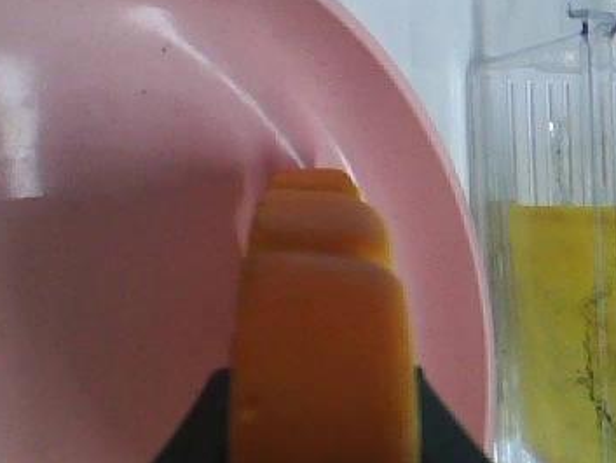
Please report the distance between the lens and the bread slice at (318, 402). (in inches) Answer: ~3.2 inches
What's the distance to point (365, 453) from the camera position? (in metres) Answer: ~0.081 metres
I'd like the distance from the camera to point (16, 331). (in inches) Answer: ~6.7 inches
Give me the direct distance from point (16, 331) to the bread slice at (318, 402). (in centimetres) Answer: ~10.6 centimetres
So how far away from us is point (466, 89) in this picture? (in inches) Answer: ~10.6 inches
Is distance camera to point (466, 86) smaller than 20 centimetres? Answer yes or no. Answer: no
